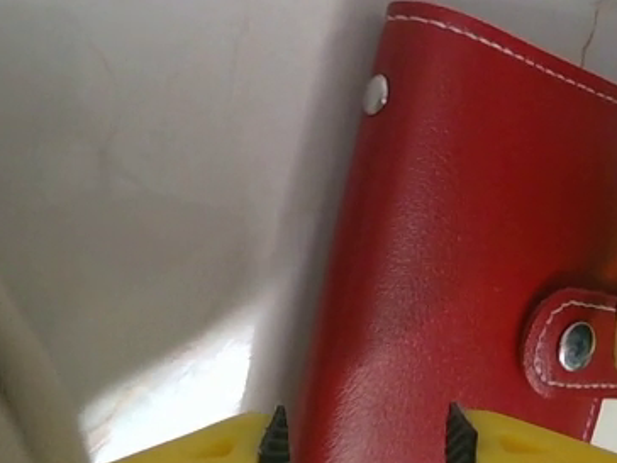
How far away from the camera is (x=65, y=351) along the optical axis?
0.340ft

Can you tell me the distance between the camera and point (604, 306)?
13.1 cm

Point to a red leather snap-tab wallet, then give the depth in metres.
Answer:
(492,231), 0.117 metres

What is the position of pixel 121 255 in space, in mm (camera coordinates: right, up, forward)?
(-28, -3, 104)

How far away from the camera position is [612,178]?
12.9 centimetres

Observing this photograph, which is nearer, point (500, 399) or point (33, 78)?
point (33, 78)

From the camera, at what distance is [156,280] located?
107 millimetres

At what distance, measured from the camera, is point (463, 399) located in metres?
0.12

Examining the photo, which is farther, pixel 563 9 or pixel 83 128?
pixel 563 9

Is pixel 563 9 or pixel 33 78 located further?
pixel 563 9

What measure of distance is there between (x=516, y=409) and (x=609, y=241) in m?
0.04

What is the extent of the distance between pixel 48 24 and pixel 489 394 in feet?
0.32

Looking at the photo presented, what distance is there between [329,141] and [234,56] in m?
0.02

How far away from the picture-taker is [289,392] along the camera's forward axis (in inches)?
4.83

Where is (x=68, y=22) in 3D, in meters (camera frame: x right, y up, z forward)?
(-0.034, 0.029, 0.094)

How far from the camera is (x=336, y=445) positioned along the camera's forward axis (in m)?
0.11

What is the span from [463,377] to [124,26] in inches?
3.23

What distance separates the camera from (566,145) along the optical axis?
0.12 m
